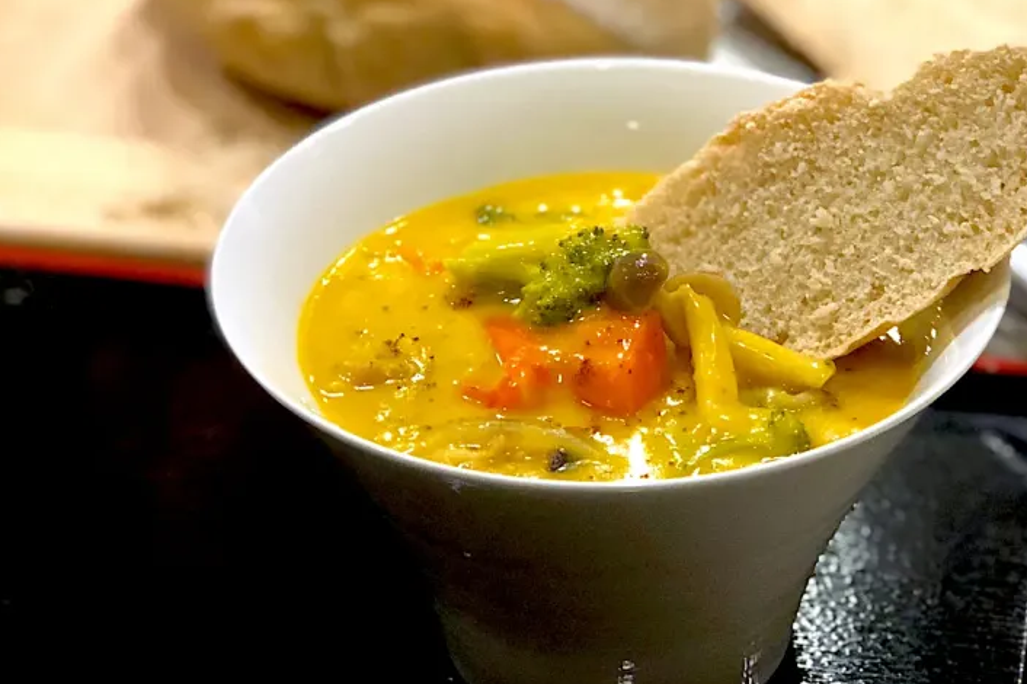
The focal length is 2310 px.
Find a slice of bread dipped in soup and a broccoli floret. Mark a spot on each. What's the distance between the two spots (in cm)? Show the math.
Slice of bread dipped in soup: pixel (873, 192), depth ≈ 40.9 cm
Broccoli floret: pixel (549, 269), depth ≈ 41.0 cm
Offset in the image plane ≈ 5.9 cm
Depth offset = 41.0 − 40.9 = 0.1 cm
Distance = √(offset in the image plane² + depth offset²) = √(5.9² + 0.1²) = 5.9 cm
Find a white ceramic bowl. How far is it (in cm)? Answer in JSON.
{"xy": [559, 543], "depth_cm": 37.5}
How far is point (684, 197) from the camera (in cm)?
42.7
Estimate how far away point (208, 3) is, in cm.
58.4
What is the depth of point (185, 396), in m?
0.49
